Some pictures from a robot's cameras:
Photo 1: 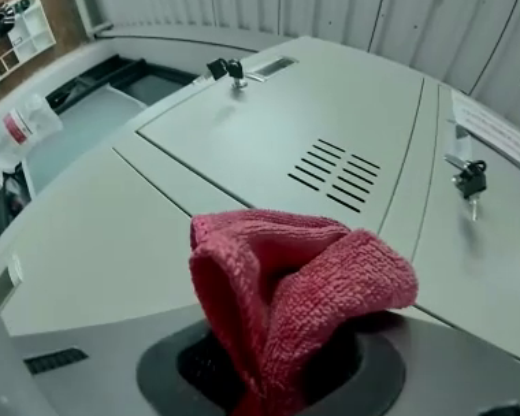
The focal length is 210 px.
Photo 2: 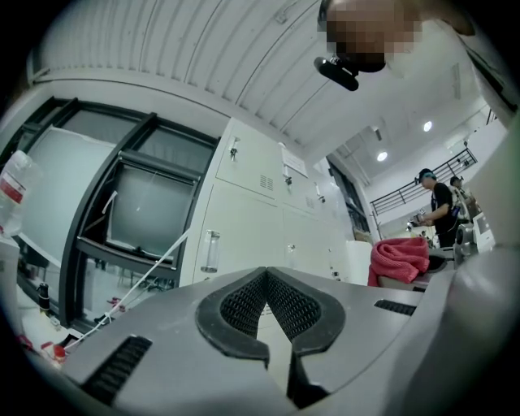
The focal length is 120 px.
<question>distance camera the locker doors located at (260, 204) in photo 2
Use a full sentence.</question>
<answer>From where the picture was taken, the locker doors located at (260, 204) in photo 2 is about 45.6 centimetres away.</answer>
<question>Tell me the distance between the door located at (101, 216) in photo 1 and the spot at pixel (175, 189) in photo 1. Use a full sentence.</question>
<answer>The spot at pixel (175, 189) in photo 1 lies at a distance from the door located at (101, 216) in photo 1 of about 6.8 centimetres.</answer>
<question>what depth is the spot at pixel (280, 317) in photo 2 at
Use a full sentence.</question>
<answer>Seen from the camera, the spot at pixel (280, 317) in photo 2 lies at a depth of 7.9 centimetres.</answer>
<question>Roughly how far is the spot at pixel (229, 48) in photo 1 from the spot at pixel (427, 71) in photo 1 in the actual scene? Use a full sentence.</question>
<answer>The distance separating the spot at pixel (229, 48) in photo 1 and the spot at pixel (427, 71) in photo 1 is roughly 151.0 centimetres.</answer>
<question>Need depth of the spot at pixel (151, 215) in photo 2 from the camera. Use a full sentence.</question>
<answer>The camera's distance to the spot at pixel (151, 215) in photo 2 comes out to 91.4 centimetres.</answer>
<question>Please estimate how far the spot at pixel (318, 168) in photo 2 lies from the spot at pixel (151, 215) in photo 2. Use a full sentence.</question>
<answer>The spot at pixel (318, 168) in photo 2 and the spot at pixel (151, 215) in photo 2 sit about 255.7 centimetres from each other.</answer>
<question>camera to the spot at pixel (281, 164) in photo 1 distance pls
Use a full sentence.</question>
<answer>Measured from the camera, the spot at pixel (281, 164) in photo 1 is 17.4 centimetres away.</answer>
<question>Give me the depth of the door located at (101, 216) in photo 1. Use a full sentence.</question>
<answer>The door located at (101, 216) in photo 1 appears at a camera distance of 15.2 centimetres.</answer>
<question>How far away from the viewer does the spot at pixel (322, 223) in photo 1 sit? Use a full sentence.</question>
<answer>The spot at pixel (322, 223) in photo 1 has a depth from the camera of 9.9 centimetres.</answer>
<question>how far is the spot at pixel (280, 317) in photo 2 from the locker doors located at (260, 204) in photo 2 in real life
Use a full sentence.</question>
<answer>The locker doors located at (260, 204) in photo 2 and the spot at pixel (280, 317) in photo 2 are 39.0 centimetres apart.</answer>
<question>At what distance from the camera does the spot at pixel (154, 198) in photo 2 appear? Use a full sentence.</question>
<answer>The spot at pixel (154, 198) in photo 2 sits 93.5 centimetres from the camera.</answer>
